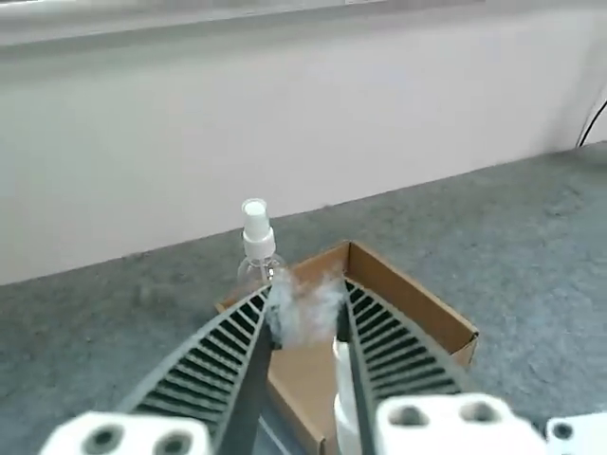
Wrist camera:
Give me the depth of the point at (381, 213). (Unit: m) approximately 0.548 meters
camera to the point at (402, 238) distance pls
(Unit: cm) approximately 50.5 centimeters
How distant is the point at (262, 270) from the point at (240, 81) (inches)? approximately 8.6 inches
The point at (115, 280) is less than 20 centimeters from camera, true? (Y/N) N
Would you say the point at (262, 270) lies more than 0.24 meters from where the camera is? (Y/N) Y
